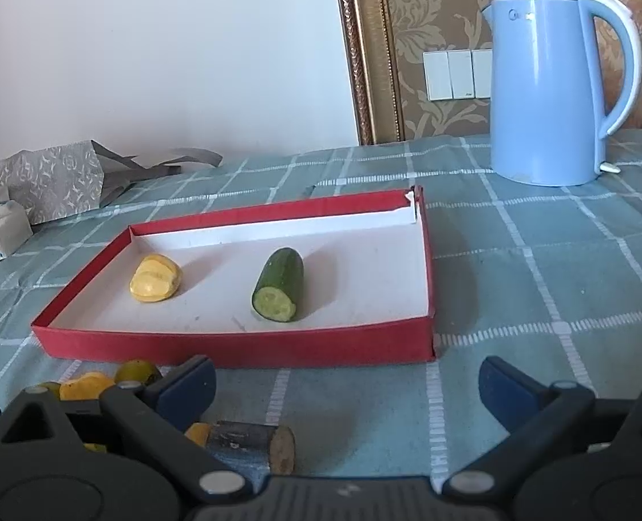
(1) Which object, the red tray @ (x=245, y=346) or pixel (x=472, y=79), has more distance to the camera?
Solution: Pixel (x=472, y=79), by depth.
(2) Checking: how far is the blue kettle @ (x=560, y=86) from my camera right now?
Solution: Roughly 39.3 cm from the viewpoint.
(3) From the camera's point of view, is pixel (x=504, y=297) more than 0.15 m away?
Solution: Yes
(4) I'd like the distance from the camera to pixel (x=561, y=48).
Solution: Somewhere near 37.3 cm.
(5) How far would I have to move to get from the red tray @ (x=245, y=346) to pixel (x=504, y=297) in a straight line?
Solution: 18.0 cm
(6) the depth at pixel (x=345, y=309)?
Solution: 30.3 cm from the camera.
